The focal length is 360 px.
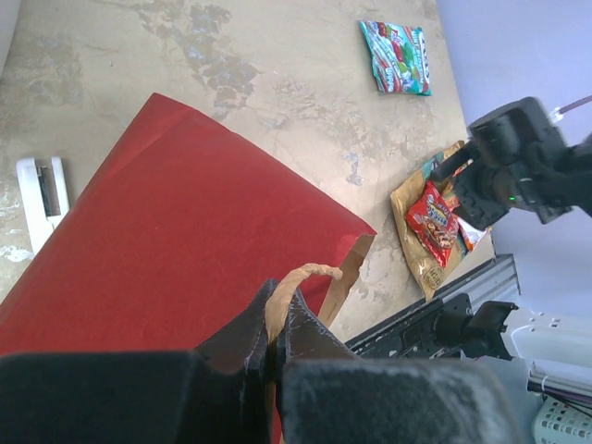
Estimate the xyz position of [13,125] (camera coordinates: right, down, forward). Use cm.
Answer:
(-29.6, -10.3, 36.7)

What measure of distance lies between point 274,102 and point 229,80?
72mm

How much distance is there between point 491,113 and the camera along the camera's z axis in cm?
40.0

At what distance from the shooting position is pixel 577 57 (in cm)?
64.0

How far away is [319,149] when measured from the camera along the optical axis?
573 mm

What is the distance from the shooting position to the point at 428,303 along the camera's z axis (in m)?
0.679

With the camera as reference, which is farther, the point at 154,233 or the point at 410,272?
the point at 410,272

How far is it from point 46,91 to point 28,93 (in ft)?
0.056

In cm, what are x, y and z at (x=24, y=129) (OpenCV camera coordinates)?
(-28.8, -9.9, 37.1)

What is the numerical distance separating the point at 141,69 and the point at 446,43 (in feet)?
2.125

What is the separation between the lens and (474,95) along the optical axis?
0.802m

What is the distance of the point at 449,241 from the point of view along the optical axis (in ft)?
1.955

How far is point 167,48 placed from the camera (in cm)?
45.7

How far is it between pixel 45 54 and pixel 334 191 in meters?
0.406

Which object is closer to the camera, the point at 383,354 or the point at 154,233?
the point at 154,233

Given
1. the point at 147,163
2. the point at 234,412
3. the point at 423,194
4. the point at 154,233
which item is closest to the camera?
the point at 234,412

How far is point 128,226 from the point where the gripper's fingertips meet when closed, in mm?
159

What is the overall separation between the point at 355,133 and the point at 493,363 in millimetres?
567

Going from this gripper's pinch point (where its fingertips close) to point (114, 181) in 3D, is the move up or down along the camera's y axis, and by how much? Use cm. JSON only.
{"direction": "up", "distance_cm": 5.9}

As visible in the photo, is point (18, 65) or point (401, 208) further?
point (401, 208)

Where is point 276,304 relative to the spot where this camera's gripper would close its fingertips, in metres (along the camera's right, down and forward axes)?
(0.001, 0.000, -0.038)

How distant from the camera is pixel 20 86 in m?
0.372

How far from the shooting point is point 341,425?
2.9cm

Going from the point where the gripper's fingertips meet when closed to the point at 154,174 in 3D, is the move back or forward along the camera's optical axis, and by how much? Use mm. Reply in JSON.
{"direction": "forward", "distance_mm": 133}

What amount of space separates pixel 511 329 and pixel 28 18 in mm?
728

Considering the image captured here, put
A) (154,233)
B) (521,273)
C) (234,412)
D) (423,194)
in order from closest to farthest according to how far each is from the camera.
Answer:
(234,412) → (154,233) → (423,194) → (521,273)

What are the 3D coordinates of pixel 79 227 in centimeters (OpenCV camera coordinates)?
(-16.3, 0.1, 26.3)
